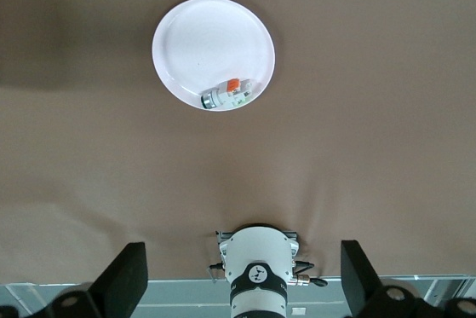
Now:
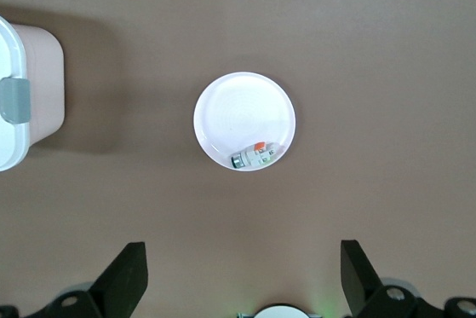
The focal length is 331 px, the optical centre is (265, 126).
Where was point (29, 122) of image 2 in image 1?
out of view
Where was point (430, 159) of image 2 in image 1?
[422, 98]
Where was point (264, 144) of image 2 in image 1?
[238, 82]
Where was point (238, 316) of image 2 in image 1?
[217, 232]
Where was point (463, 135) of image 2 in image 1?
[464, 73]
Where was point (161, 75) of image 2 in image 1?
out of view
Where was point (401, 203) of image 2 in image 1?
[384, 139]
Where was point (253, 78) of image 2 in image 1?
[222, 4]
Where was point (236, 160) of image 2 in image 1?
[206, 101]
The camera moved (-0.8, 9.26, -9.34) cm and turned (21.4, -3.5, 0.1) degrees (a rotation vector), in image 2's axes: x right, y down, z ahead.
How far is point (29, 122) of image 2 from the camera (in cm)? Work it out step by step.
In image 1: out of view, so can't triangulate
Estimated depth ≈ 49.0 cm
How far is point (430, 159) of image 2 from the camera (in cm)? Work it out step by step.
In image 1: (422, 98)
Lens distortion: small
Corrected for the turn = (422, 98) rotated by (-21.4, 3.5, -0.1) degrees = (455, 225)
Disparity in y = 225 − 159 = 66 px
Pixels from centre = 225 − 126 = 99 px
Depth = (focal length × move down − pixels from centre × move ahead) / disparity = (331 × 9.26 − 99 × (-9.34)) / 66 = (3065.06 − (-924.66)) / 66 = 3989.72 / 66 = 60.5 cm
